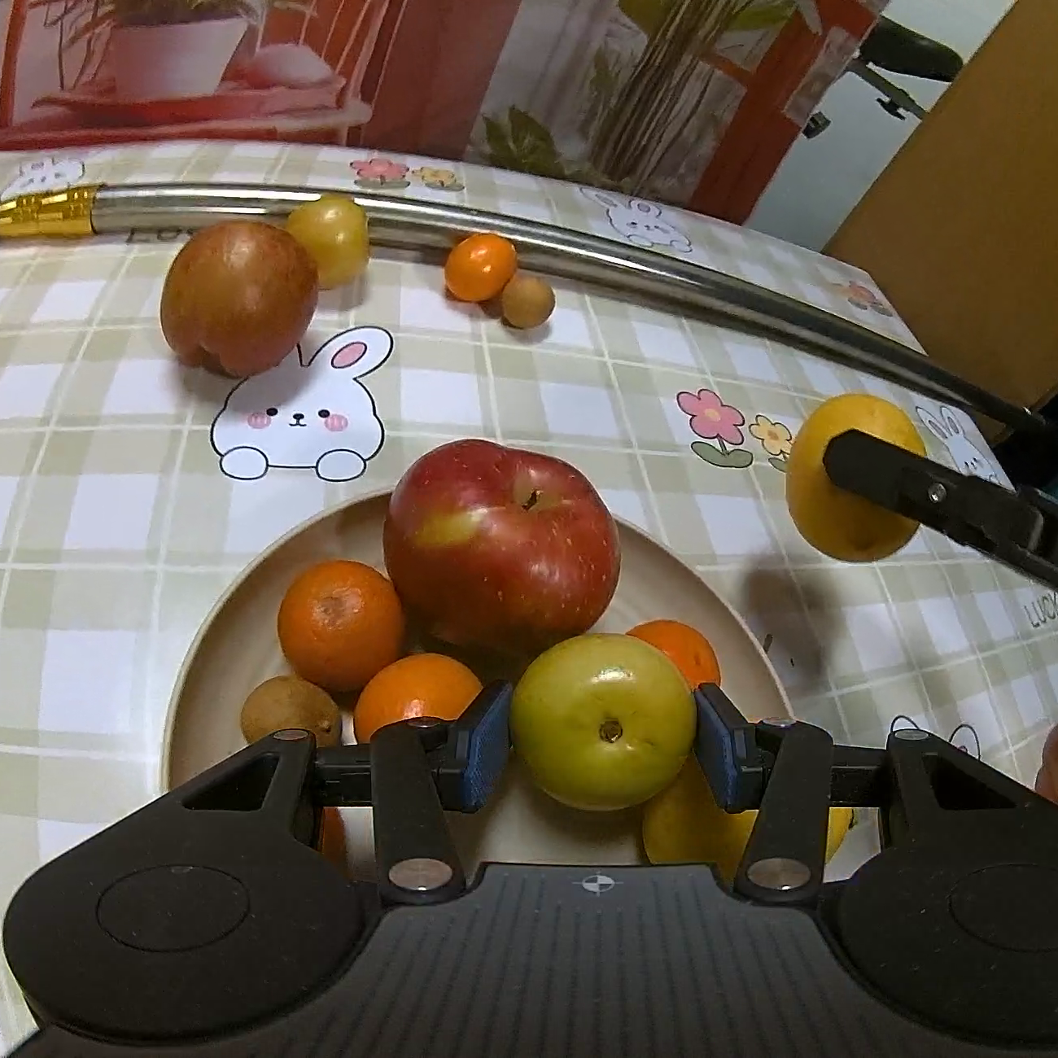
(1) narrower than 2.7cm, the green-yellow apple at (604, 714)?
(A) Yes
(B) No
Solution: (B) No
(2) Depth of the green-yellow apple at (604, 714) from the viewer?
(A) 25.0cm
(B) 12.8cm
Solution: (B) 12.8cm
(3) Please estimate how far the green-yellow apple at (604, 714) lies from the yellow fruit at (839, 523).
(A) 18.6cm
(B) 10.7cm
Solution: (B) 10.7cm
